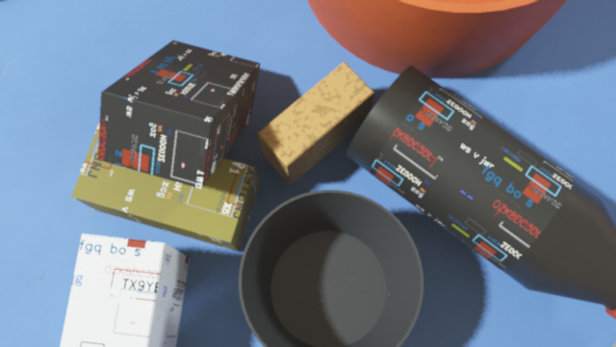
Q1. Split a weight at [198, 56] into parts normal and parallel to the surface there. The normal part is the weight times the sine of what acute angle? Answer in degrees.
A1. 42

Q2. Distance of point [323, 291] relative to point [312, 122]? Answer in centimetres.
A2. 8.9

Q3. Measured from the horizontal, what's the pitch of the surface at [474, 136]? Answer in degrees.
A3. 16

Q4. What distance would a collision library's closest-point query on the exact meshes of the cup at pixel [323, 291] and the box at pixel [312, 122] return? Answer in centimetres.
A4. 2.1

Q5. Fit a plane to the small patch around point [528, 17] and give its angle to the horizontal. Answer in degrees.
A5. 89

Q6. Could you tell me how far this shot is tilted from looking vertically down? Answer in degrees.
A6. 14

